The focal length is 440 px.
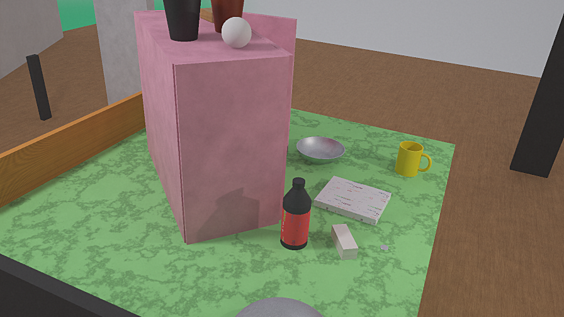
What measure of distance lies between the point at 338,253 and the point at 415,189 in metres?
0.417

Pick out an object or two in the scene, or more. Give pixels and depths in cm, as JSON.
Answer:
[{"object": "bottle", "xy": [296, 216], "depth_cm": 103.1}, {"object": "ball", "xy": [236, 32], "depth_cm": 94.3}, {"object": "bowl", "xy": [320, 150], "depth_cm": 153.8}, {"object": "mug", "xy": [410, 159], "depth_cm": 139.3}]

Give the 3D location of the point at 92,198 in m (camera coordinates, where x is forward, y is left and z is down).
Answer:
(1.226, 0.529, 0.111)

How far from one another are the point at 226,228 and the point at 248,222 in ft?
0.193

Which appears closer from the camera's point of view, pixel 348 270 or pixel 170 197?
pixel 348 270

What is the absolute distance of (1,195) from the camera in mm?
1161

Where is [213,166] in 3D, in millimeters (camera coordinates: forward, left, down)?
(1003, 156, 18)

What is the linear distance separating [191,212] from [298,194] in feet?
0.838

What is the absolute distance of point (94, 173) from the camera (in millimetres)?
1338

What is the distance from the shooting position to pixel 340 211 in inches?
47.87

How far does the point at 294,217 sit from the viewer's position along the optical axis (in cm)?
103.3

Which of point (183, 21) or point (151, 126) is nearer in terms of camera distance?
point (183, 21)

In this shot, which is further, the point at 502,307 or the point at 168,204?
the point at 502,307

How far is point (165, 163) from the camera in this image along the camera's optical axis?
1169 millimetres

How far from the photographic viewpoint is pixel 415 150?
1.447 meters

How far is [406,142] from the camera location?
1442 mm

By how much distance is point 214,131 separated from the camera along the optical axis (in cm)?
96.2

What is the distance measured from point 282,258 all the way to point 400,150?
0.582 metres
